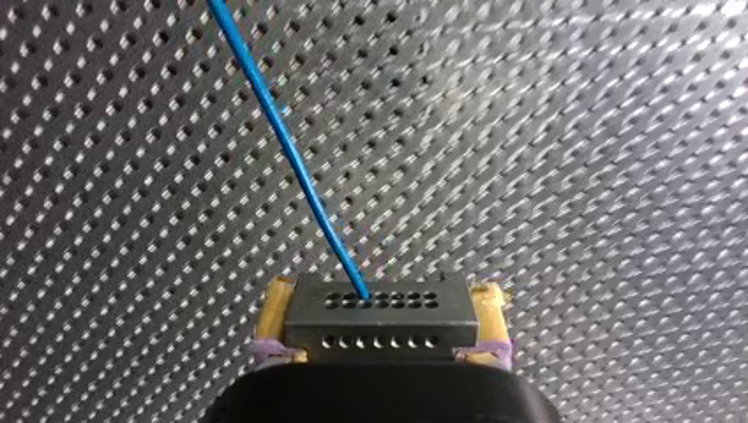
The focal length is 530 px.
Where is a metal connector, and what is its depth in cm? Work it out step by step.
Location: (380, 316)
Edges: (284, 318), (475, 318)
Span in the image = 475 - 284 = 191 px
Physical span ≈ 4.1 cm
Depth = focal length × physical span / span in the image = 530 × 4.1 / 191 = 11.4 cm
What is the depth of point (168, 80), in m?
0.335
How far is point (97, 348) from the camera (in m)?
0.413
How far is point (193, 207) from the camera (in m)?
0.370
